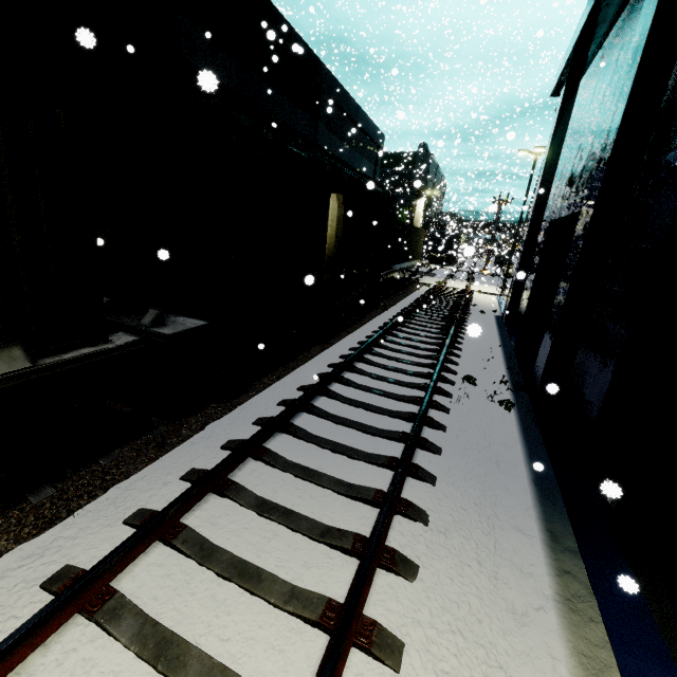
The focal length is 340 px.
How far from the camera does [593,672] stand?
290 cm

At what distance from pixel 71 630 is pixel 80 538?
102 cm

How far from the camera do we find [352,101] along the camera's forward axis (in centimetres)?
2044

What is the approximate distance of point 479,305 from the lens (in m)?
20.6

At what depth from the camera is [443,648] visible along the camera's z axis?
2.86 meters

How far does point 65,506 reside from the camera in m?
3.89

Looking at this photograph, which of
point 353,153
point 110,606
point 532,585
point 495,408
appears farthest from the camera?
point 353,153

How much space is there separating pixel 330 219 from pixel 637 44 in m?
11.5

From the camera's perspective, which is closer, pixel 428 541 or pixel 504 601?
pixel 504 601

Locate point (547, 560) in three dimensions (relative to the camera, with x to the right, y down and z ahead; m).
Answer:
(2.41, 2.56, 3.91)

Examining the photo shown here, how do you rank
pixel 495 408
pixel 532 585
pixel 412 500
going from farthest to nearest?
pixel 495 408 → pixel 412 500 → pixel 532 585

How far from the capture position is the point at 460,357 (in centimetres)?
1020

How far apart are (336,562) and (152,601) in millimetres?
1686

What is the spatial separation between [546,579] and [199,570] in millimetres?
3638

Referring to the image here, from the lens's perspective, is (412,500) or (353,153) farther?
(353,153)

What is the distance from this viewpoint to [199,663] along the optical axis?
2541 millimetres

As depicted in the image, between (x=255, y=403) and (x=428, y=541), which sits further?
(x=255, y=403)

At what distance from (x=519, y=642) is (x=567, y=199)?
41.0 feet

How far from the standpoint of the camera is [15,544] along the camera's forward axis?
3420 mm

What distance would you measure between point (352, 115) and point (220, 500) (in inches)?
910

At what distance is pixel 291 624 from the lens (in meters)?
2.89

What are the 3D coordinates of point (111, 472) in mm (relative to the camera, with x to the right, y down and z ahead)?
(-2982, 1759, 4449)

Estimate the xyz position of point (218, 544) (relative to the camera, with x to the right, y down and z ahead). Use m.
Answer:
(-1.25, 2.15, 3.53)
